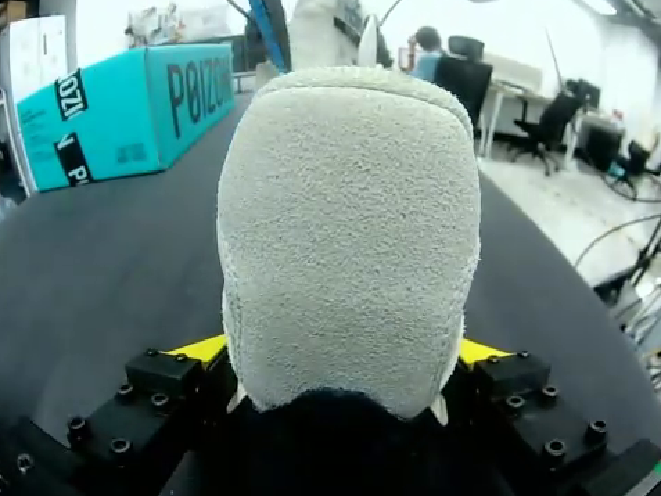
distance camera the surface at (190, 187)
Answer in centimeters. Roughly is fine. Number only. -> 28
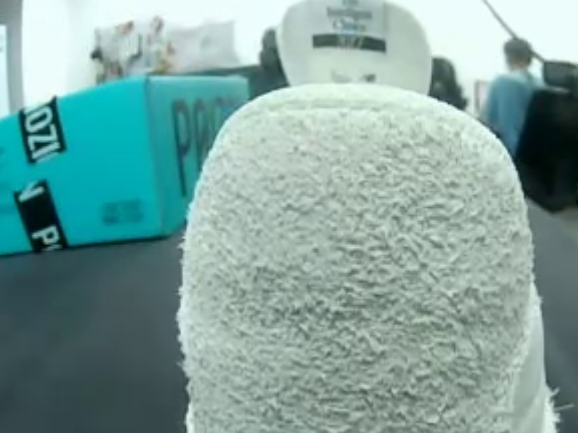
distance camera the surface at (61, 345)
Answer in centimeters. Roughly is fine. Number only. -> 23
